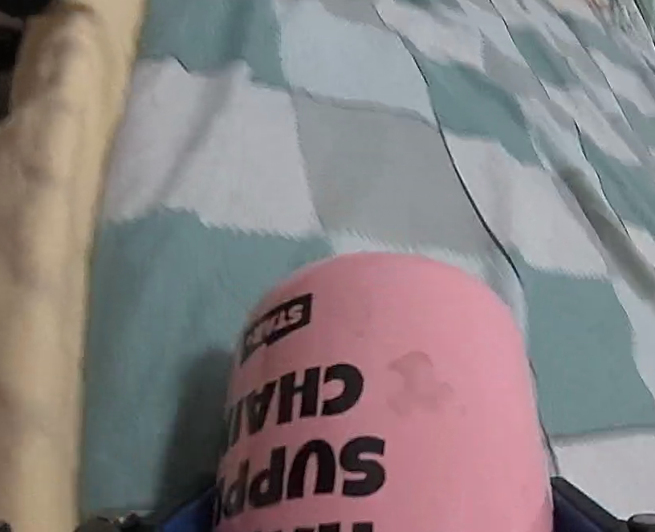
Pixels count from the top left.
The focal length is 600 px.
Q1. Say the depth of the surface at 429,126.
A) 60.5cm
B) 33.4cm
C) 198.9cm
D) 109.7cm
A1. B

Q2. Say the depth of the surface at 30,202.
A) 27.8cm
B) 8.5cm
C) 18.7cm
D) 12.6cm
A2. C

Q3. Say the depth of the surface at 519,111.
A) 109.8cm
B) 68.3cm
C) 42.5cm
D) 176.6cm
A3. C

